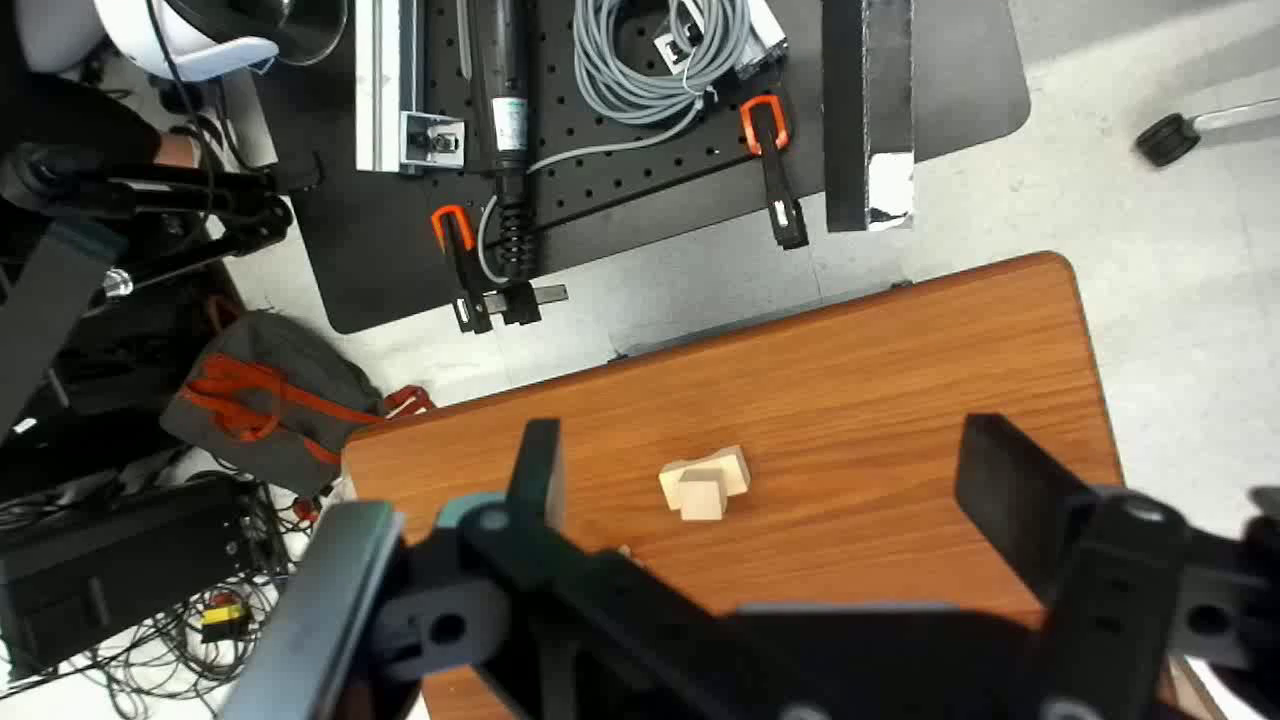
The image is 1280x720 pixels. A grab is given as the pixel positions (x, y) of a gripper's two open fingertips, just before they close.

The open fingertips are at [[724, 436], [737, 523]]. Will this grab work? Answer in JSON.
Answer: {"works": true}

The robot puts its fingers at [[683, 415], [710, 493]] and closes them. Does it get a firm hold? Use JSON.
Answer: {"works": false, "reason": "finger_hits_object"}

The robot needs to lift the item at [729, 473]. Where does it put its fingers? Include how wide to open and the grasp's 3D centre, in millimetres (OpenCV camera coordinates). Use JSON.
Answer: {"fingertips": [[682, 452], [734, 510]], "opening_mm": 58, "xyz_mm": [51, 89, 550]}

